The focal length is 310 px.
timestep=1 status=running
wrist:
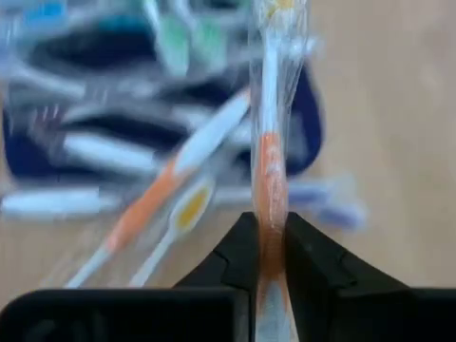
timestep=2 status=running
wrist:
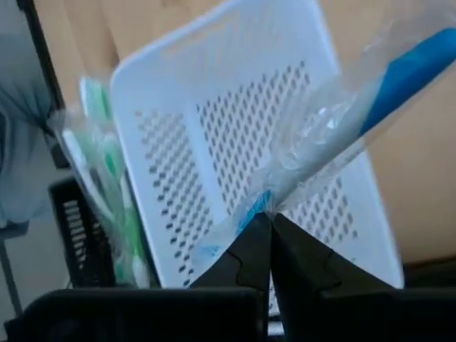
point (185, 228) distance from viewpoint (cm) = 23.8
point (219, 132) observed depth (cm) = 27.9
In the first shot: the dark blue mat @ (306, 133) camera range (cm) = 19.7
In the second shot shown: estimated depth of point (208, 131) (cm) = 28.3
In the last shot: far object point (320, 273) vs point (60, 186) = point (60, 186)
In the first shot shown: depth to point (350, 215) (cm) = 18.3
